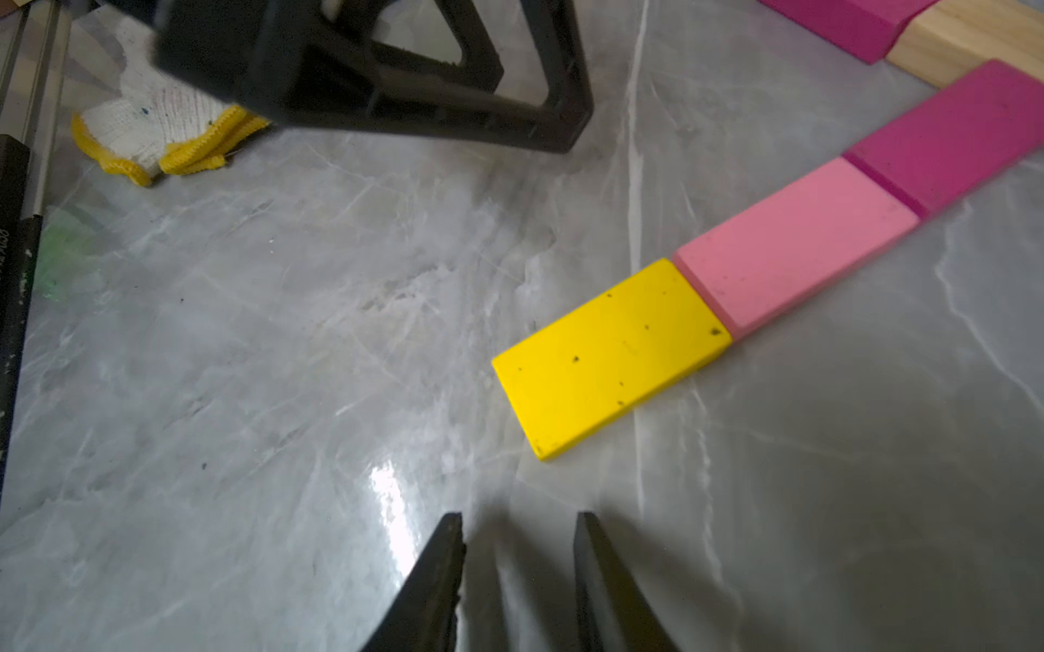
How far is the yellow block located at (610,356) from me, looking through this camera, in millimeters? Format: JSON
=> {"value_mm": 101}
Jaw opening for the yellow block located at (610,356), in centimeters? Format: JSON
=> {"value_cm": 3.0}
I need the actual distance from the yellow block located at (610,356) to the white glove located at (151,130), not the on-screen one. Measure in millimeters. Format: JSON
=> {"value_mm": 248}
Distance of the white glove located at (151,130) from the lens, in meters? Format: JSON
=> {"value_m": 0.185}
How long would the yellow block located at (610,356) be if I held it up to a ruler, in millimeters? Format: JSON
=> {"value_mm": 60}
